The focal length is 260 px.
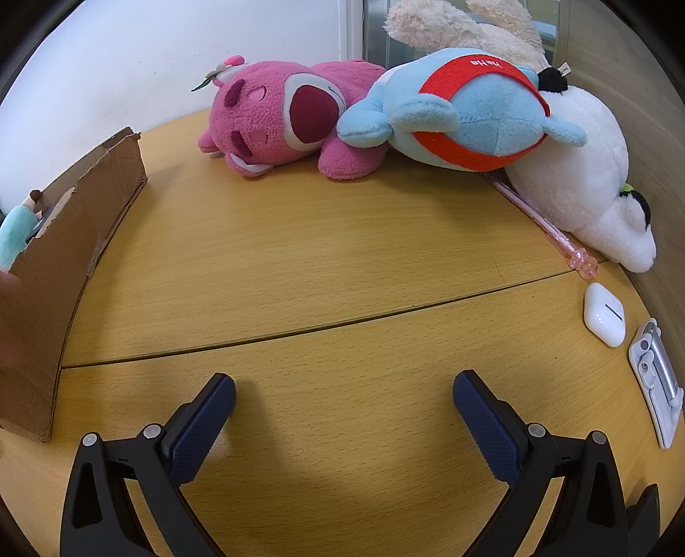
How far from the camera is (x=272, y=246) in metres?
0.165

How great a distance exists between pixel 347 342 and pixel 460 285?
0.074 meters

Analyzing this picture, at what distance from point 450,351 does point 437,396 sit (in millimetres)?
24

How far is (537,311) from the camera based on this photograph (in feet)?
0.424

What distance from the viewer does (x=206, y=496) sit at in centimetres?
7.7

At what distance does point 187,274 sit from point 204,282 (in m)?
0.018

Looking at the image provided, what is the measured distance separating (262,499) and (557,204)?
0.282 meters

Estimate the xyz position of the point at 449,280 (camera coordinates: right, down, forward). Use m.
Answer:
(0.062, -0.009, 0.144)

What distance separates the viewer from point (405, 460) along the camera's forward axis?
9.1 cm

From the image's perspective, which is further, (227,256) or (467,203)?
(467,203)

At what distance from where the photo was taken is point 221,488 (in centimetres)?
8.2

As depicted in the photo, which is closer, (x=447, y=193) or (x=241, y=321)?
(x=241, y=321)

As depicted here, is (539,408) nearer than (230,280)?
Yes

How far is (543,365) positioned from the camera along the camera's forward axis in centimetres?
10.9

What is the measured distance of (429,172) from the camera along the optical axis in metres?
0.222

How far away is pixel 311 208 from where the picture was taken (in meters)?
0.188

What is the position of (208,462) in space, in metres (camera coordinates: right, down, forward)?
(-0.059, 0.073, 0.089)
